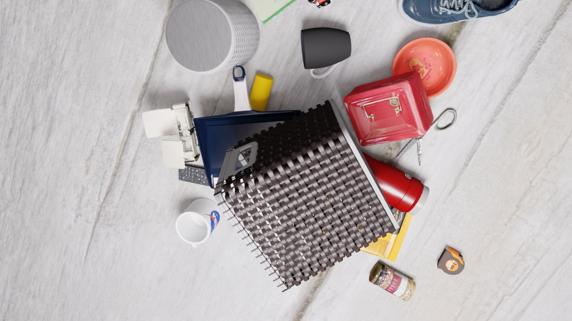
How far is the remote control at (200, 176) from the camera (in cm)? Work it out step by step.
Edge pixels: (177, 170), (218, 178)
Physical span across the view: about 10.6 cm
Apparent span = sqrt((218 - 177)^2 + (178 - 170)^2) = 42 px
Focal length: about 410 px
Depth = focal length * physical span / apparent span = 410 * 10.6 / 42 = 103.5 cm
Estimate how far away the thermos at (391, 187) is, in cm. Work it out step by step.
Edge pixels: (362, 153), (428, 188)
Physical span across the view: about 17.4 cm
Apparent span = sqrt((428 - 362)^2 + (188 - 153)^2) = 75 px
Depth = focal length * physical span / apparent span = 410 * 17.4 / 75 = 95.1 cm
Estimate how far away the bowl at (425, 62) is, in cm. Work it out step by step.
Edge pixels: (401, 47), (452, 81)
Physical span across the view: about 13.1 cm
Apparent span = sqrt((452 - 401)^2 + (81 - 47)^2) = 61 px
Depth = focal length * physical span / apparent span = 410 * 13.1 / 61 = 88.0 cm
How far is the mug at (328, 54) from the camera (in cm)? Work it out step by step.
Edge pixels: (321, 27), (321, 78)
Physical span across the view: about 11.1 cm
Apparent span = 78 - 27 = 51 px
Depth = focal length * physical span / apparent span = 410 * 11.1 / 51 = 89.2 cm
